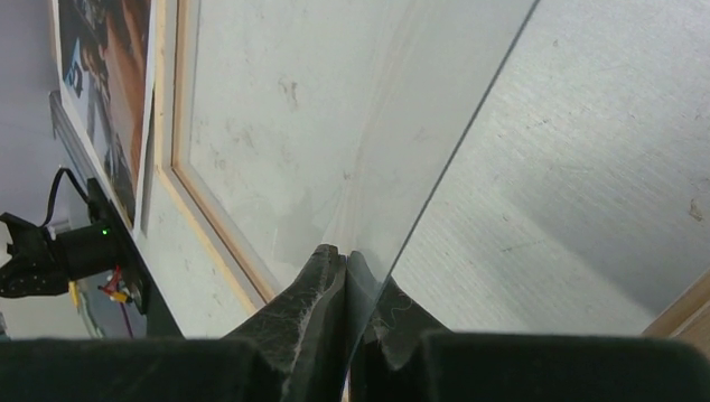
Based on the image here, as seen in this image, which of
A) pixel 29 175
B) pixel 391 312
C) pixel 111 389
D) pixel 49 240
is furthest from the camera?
pixel 29 175

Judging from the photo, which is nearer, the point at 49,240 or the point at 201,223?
the point at 201,223

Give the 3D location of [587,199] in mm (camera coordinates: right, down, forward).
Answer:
(70, 0, 146)

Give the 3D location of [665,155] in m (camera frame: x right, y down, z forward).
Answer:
(0.082, -0.012, 0.127)

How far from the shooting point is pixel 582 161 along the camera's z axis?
14.4cm

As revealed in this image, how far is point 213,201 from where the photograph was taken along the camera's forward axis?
36.1 cm

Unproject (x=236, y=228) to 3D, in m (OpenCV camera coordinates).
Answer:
(-0.084, 0.020, 0.343)

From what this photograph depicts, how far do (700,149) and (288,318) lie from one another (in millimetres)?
109

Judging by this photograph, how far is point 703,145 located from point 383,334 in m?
0.097

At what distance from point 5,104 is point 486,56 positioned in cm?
80.1

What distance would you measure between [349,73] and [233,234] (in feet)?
0.583

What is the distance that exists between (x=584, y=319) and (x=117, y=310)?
72.8 centimetres

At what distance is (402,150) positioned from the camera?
172mm

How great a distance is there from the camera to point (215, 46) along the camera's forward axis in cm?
30.3

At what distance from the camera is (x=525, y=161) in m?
0.158

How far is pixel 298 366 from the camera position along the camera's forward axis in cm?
6.7

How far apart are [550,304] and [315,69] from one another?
0.146 m

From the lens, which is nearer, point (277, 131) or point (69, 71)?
point (277, 131)

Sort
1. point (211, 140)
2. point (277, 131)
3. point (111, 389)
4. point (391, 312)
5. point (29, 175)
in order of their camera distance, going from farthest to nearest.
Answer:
point (29, 175)
point (211, 140)
point (277, 131)
point (391, 312)
point (111, 389)

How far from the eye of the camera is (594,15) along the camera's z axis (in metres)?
0.132

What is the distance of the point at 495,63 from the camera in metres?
0.136

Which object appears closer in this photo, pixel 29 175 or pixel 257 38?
pixel 257 38

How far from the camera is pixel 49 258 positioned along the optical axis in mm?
555
